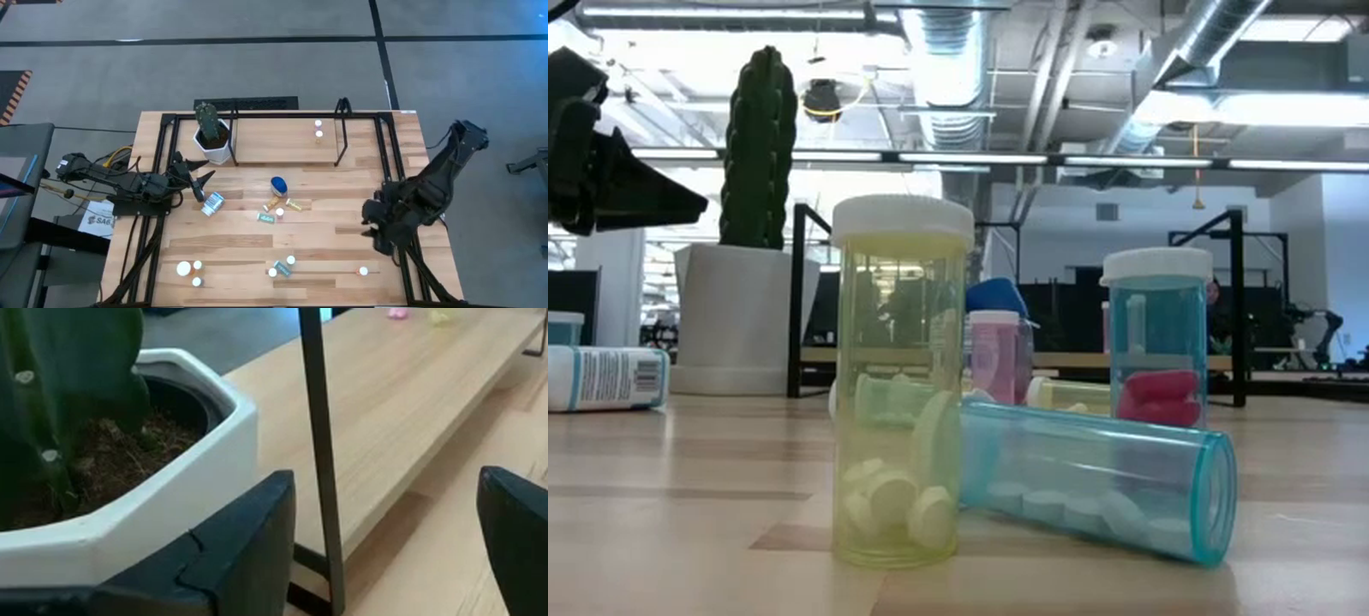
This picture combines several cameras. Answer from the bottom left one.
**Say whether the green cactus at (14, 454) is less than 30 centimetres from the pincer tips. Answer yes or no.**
Yes.

